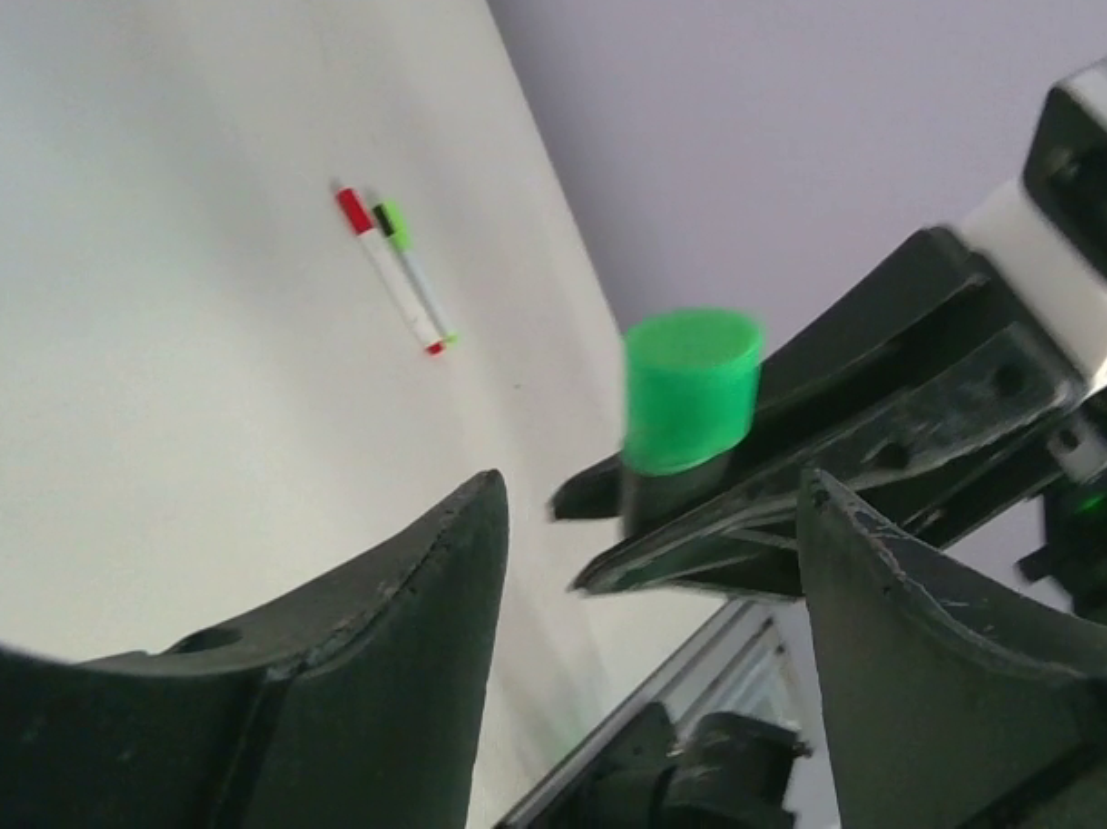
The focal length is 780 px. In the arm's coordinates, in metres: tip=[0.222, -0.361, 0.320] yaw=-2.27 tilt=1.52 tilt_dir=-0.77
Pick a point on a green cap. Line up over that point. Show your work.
Green cap: pixel (697, 347)
Where the gripper would land: (37, 714)
Offset right in the image: about -0.010 m, after correcting for the viewing angle (in raw pixels, the point is right of the landing spot)
Offset up in the image: about 0.019 m
Image right, in the arm's axes = (cos(yaw), sin(yaw)) = (cos(-2.27), sin(-2.27)) = (-0.644, -0.765)
Image up, in the arm's axes = (-sin(yaw), cos(yaw)) = (0.765, -0.644)
Move = offset right * image right + offset up * image up = -0.010 * (-0.644, -0.765) + 0.019 * (0.765, -0.644) = (0.021, -0.005) m
New position = tip + move = (0.222, -0.361) + (0.021, -0.005) = (0.243, -0.366) m
Length of the move = sqrt(0.021^2 + (-0.005)^2) = 0.022 m
Lined up to begin with (within 0.02 m)? 0.022 >= 0.02, so no
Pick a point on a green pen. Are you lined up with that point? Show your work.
Green pen: pixel (392, 225)
Where the gripper would land: (37, 714)
Offset right in the image: about 0.079 m
Offset up in the image: about 0.330 m
Image right, in the arm's axes = (cos(yaw), sin(yaw)) = (cos(-2.27), sin(-2.27)) = (-0.644, -0.765)
Image up, in the arm's axes = (-sin(yaw), cos(yaw)) = (0.765, -0.644)
Move = offset right * image right + offset up * image up = 0.079 * (-0.644, -0.765) + 0.330 * (0.765, -0.644) = (0.202, -0.273) m
New position = tip + move = (0.222, -0.361) + (0.202, -0.273) = (0.424, -0.634) m
Length of the move = sqrt(0.202^2 + (-0.273)^2) = 0.340 m
Lined up (within 0.02 m)? 0.340 >= 0.02, so no
